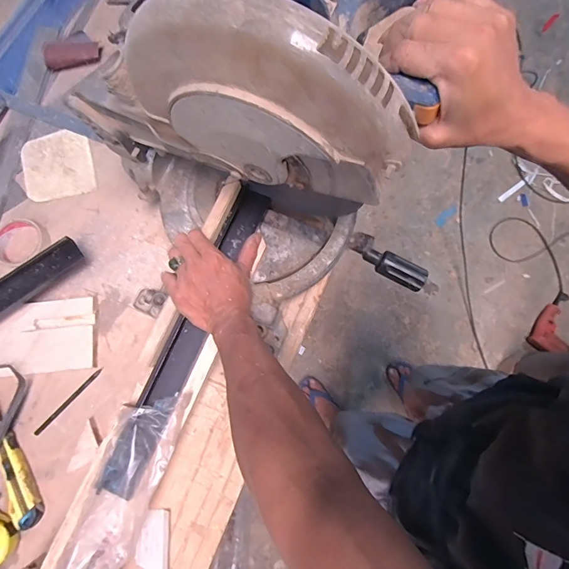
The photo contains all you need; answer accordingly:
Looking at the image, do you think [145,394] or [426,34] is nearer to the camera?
[426,34]

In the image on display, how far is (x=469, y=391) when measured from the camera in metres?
0.614

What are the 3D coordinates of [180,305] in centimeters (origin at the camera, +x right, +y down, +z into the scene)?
(-13.4, 2.7, 47.3)

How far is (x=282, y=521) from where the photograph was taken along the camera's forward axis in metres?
0.237

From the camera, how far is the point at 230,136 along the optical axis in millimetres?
341

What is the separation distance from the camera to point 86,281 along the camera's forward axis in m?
0.626

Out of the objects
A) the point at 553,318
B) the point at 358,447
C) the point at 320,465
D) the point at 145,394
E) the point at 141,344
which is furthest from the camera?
the point at 553,318

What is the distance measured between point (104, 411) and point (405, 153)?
0.569m

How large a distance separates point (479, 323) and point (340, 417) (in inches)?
30.67

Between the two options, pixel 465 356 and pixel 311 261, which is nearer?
pixel 311 261

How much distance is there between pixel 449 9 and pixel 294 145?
160 mm

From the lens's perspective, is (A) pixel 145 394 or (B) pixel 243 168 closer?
(B) pixel 243 168

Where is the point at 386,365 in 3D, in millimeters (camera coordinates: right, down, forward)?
(370, 293, 1329)

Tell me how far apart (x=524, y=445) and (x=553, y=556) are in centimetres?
14.0

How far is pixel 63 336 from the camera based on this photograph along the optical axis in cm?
59.5

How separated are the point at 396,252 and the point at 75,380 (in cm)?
119.9

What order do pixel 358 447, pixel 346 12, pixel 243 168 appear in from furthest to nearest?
pixel 358 447
pixel 243 168
pixel 346 12

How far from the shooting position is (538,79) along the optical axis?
155.0 centimetres

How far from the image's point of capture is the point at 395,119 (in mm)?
269

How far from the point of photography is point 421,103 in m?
0.300

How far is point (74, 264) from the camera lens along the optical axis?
1.938 feet

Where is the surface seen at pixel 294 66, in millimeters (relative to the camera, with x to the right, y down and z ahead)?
(7, -148, 247)

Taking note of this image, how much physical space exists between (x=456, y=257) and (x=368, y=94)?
1287 millimetres
